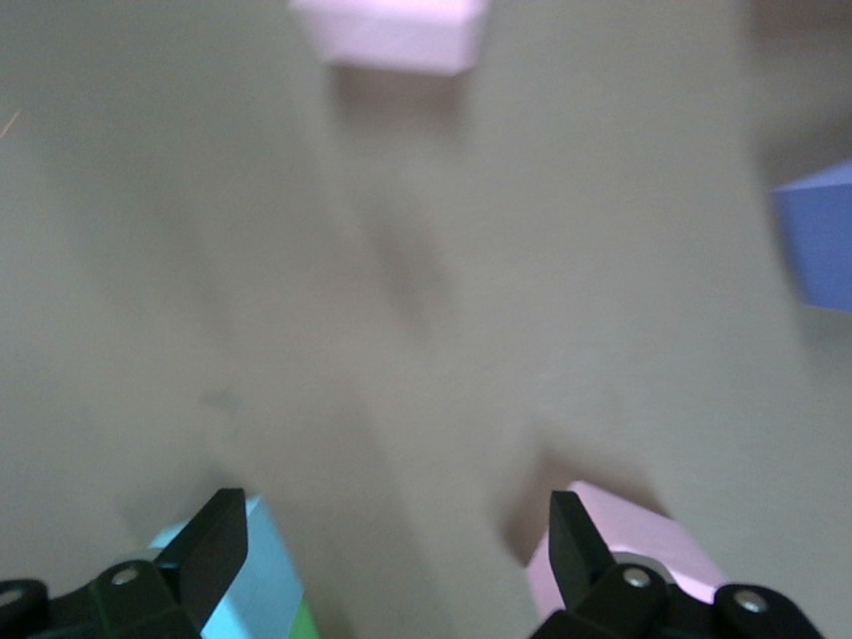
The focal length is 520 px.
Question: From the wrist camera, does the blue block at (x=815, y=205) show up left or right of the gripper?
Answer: right

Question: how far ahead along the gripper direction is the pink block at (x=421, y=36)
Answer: approx. 5.1 cm

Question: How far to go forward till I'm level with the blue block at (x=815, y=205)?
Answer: approx. 7.0 cm

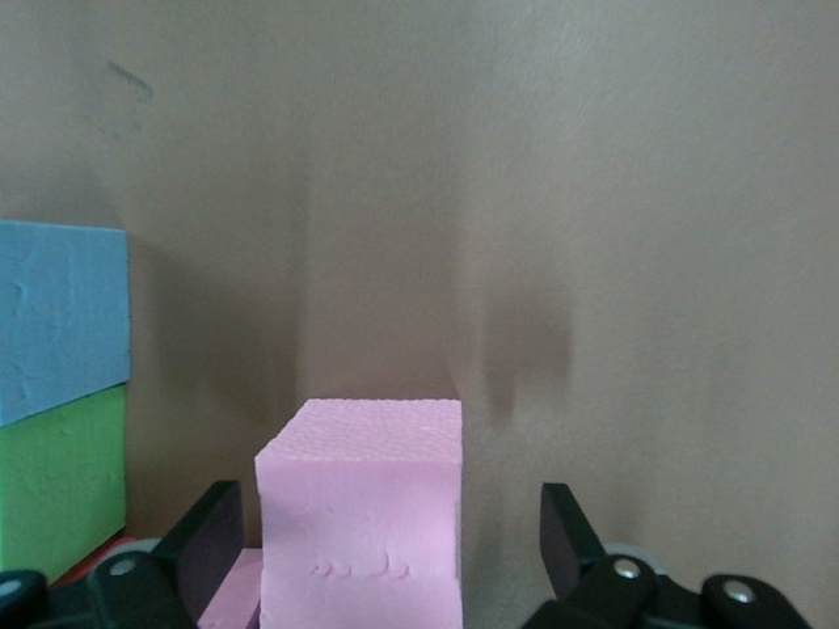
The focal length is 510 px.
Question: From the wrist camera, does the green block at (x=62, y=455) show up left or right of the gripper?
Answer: left

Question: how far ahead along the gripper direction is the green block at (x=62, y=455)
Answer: approx. 1.1 cm

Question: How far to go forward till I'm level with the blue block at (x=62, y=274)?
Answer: approx. 0.8 cm

